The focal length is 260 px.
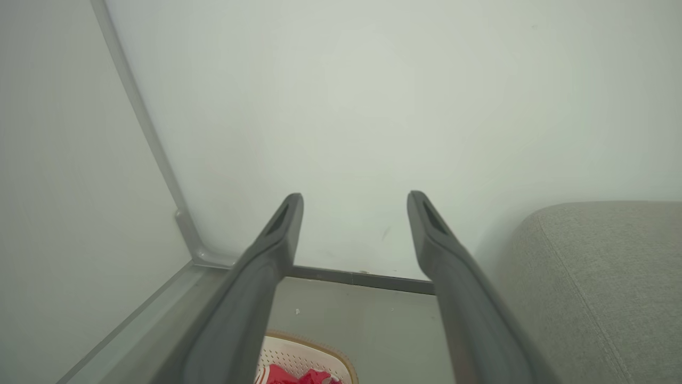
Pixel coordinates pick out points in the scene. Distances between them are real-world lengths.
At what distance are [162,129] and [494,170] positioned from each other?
2.578 ft

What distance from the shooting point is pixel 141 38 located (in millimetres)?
570

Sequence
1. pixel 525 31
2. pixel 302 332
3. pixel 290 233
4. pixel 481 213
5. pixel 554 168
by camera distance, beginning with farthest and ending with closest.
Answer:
pixel 302 332, pixel 481 213, pixel 554 168, pixel 525 31, pixel 290 233

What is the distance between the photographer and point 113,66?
588 mm

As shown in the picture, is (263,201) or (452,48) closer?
(452,48)

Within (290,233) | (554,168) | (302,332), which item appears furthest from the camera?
(302,332)

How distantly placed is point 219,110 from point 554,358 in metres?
0.719

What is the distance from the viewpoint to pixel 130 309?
0.641 metres

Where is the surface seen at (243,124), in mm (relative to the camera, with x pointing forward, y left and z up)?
(605, 228, 149)

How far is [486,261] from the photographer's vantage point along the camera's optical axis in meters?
0.593

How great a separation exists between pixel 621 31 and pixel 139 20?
868mm

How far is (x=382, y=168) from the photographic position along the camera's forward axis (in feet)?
1.830

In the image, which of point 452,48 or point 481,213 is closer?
point 452,48

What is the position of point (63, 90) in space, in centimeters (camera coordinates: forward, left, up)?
(50.0, 56.1, 19.6)

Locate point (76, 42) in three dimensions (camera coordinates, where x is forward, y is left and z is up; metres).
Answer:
(0.514, 0.552, 0.302)

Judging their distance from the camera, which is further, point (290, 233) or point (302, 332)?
point (302, 332)

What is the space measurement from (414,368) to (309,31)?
2.276 feet

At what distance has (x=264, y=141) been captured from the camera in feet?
2.004

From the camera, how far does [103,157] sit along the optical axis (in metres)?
0.579

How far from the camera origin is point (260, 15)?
0.482 m

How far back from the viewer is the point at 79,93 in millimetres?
526

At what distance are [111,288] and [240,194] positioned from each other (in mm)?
365

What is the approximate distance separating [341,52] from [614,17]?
400mm
